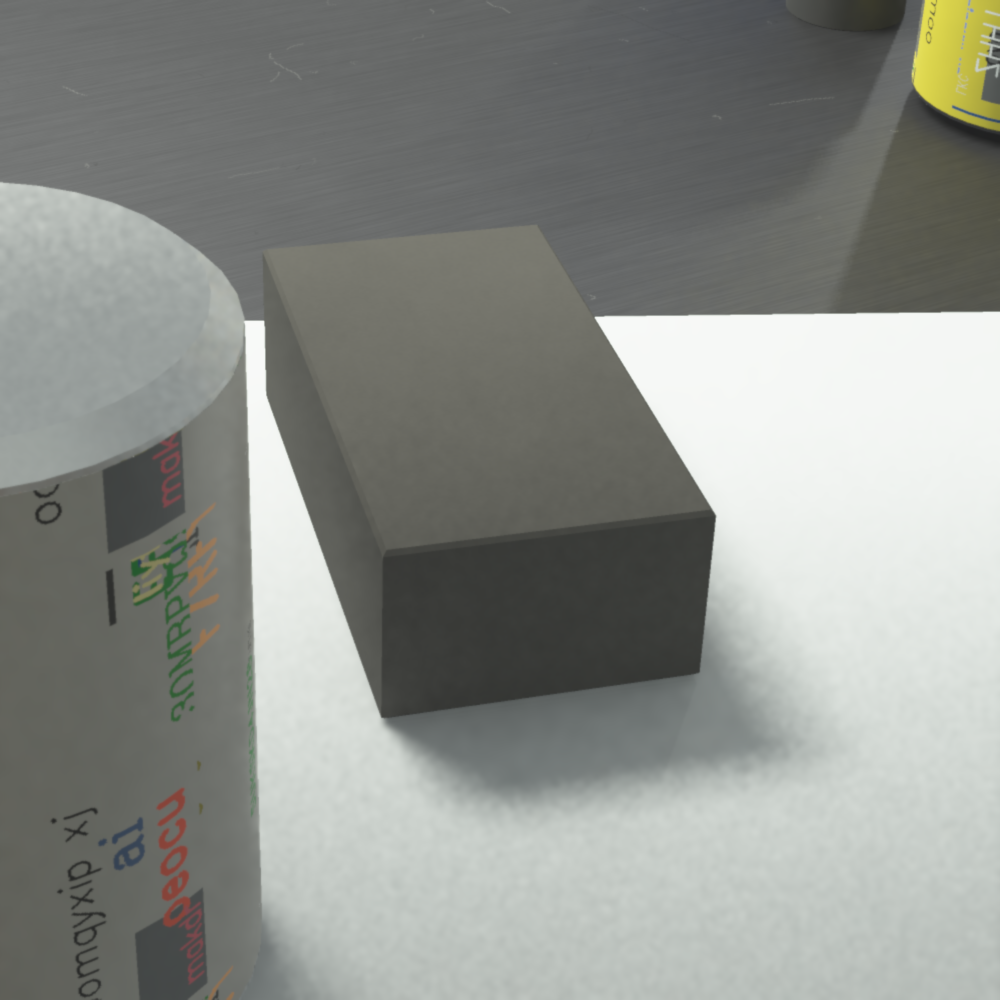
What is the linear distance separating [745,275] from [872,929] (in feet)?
0.775

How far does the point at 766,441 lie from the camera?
468mm

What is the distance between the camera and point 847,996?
13.38 inches

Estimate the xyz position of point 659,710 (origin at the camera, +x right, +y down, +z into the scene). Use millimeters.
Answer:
(27, 36, 394)

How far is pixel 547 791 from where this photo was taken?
376mm

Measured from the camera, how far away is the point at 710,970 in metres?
0.343

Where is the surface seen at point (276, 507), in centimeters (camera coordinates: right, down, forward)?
(-4.3, 0.1, 44.1)

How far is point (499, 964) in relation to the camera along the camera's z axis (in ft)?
1.125

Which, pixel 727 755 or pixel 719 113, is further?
pixel 719 113

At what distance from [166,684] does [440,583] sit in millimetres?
99

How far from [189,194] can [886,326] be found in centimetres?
18.3

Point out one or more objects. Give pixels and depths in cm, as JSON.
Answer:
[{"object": "box", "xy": [481, 471], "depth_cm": 39.1}]

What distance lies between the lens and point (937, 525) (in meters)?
0.444

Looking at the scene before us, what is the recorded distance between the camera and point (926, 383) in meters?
0.489

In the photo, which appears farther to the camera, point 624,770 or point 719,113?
point 719,113

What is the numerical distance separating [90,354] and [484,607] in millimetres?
125

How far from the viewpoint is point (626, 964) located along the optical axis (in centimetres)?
34.4

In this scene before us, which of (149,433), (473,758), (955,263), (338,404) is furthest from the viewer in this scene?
(955,263)
